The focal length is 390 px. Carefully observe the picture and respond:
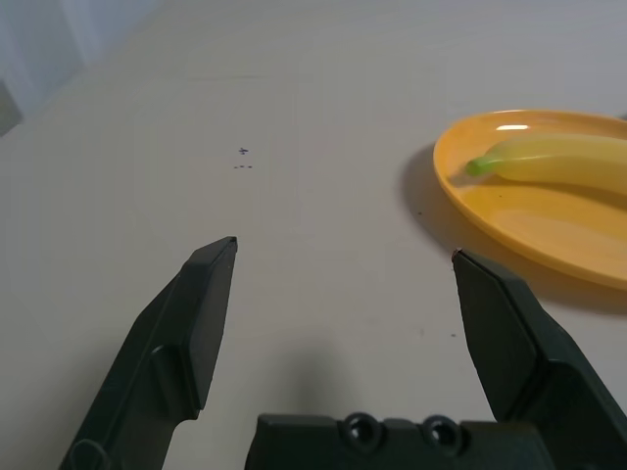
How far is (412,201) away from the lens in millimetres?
237

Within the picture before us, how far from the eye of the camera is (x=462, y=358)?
0.153 meters

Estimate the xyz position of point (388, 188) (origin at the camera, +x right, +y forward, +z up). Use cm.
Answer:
(4.8, 24.8, 3.1)

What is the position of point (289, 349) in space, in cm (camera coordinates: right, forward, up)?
(-1.0, 16.1, -4.6)

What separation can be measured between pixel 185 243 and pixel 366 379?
0.124 metres

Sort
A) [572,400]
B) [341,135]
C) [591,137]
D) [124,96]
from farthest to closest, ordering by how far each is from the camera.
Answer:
[124,96] → [341,135] → [591,137] → [572,400]

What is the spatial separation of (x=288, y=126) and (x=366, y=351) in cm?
21.2

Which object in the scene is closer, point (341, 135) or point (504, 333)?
point (504, 333)

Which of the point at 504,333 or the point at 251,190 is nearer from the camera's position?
the point at 504,333

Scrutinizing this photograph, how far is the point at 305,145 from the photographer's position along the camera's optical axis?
0.956 feet

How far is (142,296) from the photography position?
0.614 ft

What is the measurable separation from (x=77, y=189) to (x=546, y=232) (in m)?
0.291

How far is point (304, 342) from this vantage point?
163 millimetres

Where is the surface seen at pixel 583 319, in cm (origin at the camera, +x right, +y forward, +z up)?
(12.0, 17.1, -3.7)

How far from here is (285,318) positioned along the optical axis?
0.568 feet

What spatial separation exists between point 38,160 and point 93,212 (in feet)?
0.326

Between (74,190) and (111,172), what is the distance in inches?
1.04

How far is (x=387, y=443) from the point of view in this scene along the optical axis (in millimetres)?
59

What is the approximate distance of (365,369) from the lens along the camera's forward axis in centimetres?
15.1

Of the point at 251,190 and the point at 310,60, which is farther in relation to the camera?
the point at 310,60

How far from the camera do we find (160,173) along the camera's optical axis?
0.884 ft

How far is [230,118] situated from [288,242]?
0.167 m

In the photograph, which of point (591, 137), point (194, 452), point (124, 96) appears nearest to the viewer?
point (194, 452)
